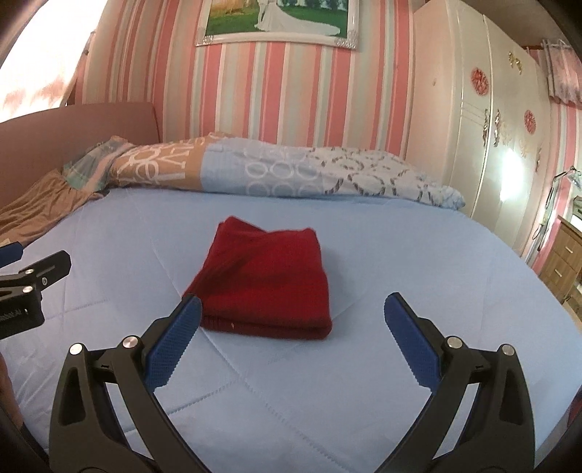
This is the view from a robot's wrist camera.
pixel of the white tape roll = White tape roll not found.
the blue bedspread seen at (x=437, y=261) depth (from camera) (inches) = 19.9
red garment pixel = (x=267, y=282)
